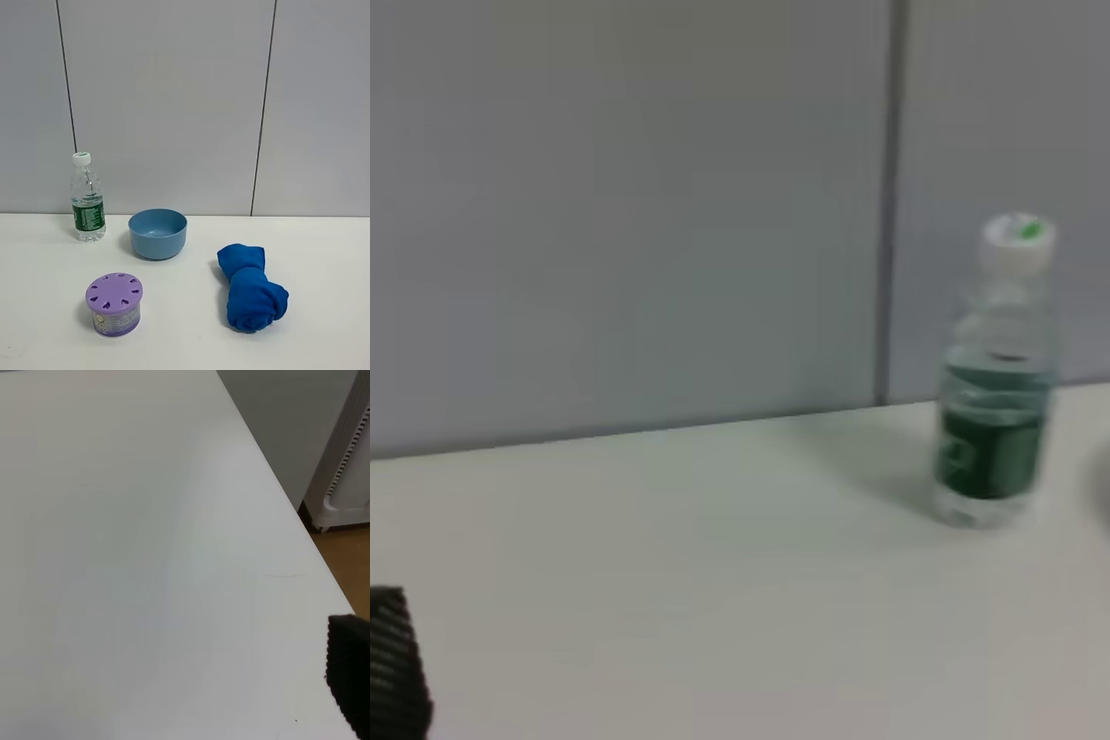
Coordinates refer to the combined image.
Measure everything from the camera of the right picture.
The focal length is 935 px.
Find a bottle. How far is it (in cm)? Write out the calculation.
Pixel: (994, 378)
Opposite edges: (977, 524), (1021, 213)
Apparent size = sqrt((1021 - 977)^2 + (524 - 213)^2) = 314 px
True size: about 16.5 cm
Distance from the camera = focal length * true size / apparent size = 935 * 16.5 / 314 = 49.1 cm
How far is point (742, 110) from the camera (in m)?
0.510
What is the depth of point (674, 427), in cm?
60.5
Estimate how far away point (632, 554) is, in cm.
49.5
